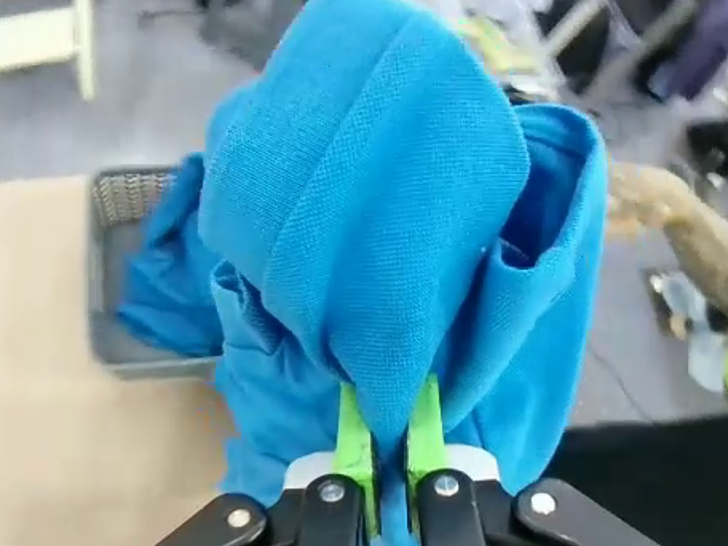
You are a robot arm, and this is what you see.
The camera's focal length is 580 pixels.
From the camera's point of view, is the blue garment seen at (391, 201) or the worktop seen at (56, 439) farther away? The worktop
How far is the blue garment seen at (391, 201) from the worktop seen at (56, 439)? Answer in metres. 0.631 metres
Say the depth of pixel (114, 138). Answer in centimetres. 164.5 centimetres
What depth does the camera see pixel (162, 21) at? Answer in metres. 1.855 metres
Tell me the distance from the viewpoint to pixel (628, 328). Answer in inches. 79.2 inches
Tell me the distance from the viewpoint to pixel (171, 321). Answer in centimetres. 65.0 centimetres
